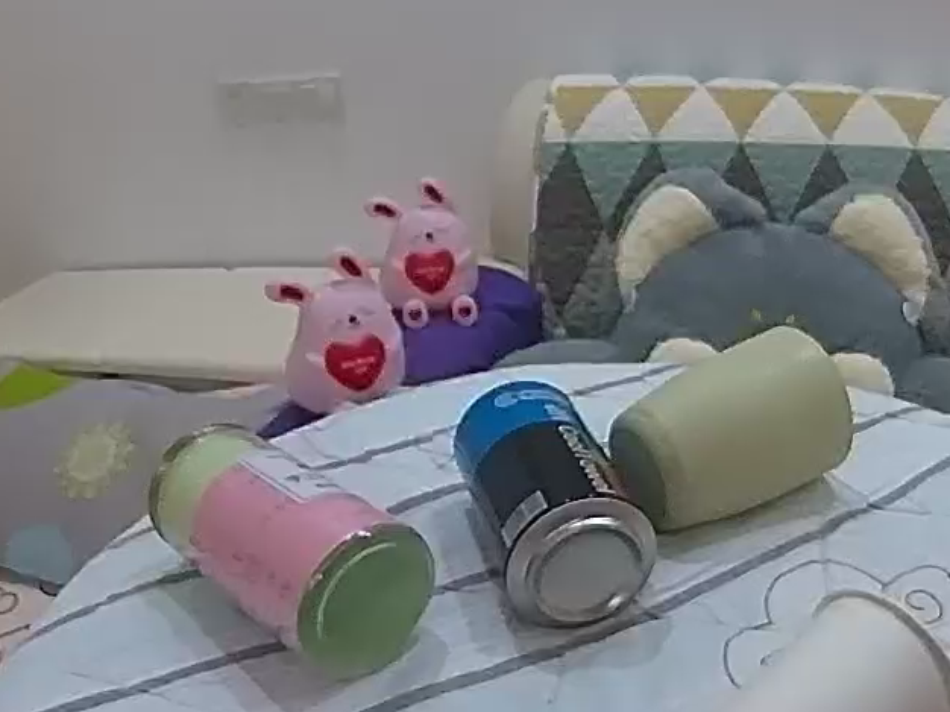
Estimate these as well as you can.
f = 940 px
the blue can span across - 5.7 cm
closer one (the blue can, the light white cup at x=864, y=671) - The light white cup
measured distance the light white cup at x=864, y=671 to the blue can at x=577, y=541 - 13.4 cm
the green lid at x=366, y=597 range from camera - 35.7 cm
